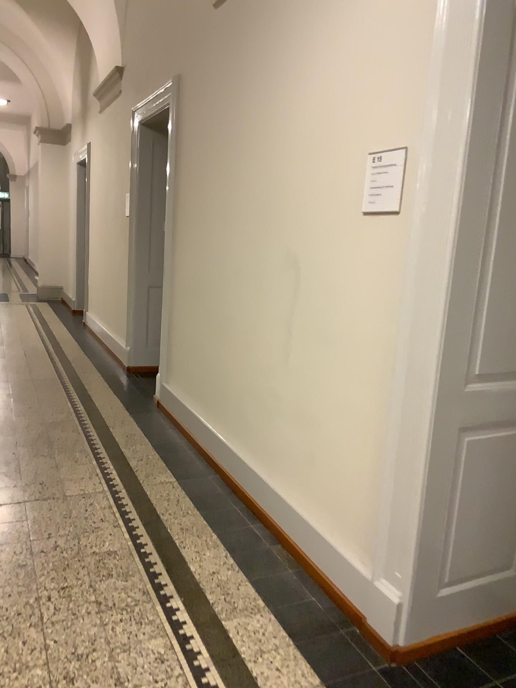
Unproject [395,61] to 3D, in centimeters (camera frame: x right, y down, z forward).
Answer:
(48, -95, 198)

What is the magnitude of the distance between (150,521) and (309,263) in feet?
4.81

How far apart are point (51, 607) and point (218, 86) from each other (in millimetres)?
2958

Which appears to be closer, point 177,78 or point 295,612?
point 295,612

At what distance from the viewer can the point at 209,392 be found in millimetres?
3650

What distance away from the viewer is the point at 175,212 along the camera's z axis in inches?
173

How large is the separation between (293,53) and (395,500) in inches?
78.9

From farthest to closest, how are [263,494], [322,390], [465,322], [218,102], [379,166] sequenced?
[218,102] > [263,494] > [322,390] > [379,166] > [465,322]

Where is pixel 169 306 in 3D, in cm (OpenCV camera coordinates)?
(-67, -23, 435)

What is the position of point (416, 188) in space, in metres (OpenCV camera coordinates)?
(0.51, -0.48, 1.83)

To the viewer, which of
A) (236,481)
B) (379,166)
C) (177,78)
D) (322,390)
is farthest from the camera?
(177,78)

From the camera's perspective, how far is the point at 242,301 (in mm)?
3182

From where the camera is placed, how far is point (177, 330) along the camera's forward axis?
4250 mm

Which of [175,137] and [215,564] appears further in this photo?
[175,137]

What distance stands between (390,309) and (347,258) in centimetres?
33

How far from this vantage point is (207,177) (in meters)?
3.71

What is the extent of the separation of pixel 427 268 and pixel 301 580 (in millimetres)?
1409

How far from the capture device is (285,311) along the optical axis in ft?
8.93

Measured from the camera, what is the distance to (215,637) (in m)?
2.03

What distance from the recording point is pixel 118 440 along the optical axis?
12.5 feet

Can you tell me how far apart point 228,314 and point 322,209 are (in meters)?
1.12

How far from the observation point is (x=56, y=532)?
2.64 m

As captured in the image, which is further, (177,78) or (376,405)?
(177,78)
